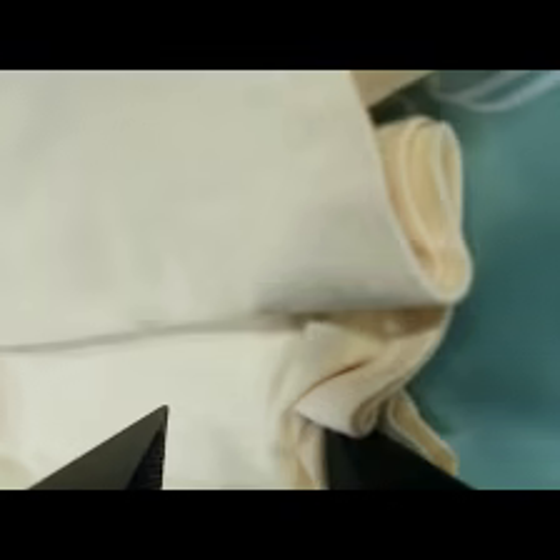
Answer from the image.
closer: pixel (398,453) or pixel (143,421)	pixel (398,453)
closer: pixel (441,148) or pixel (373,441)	pixel (441,148)
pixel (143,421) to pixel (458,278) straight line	10.2 centimeters
